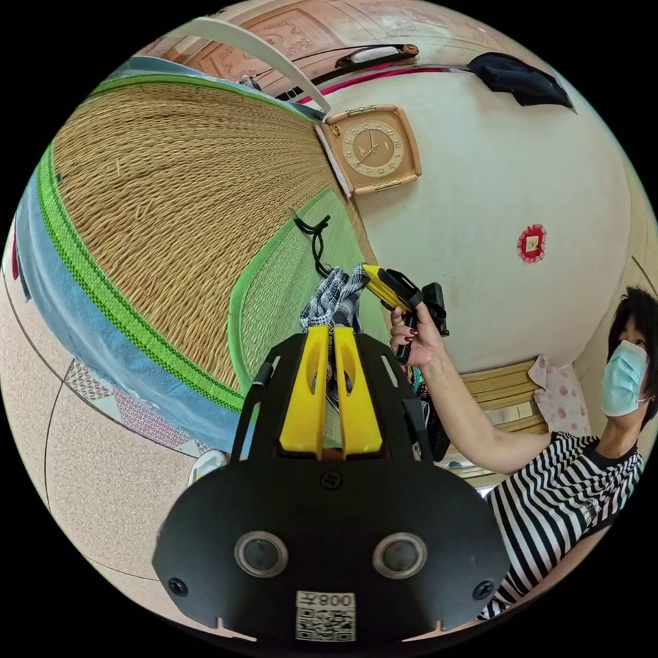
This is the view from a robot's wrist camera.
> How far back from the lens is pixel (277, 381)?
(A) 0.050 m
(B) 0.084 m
B
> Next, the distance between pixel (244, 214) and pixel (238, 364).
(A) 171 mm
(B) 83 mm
A
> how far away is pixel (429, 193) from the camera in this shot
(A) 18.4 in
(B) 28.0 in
B
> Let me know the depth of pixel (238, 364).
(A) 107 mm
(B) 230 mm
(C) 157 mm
C
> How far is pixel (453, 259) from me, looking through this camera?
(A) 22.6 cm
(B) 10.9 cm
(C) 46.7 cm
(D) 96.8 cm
D
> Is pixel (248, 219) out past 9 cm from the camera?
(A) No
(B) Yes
B
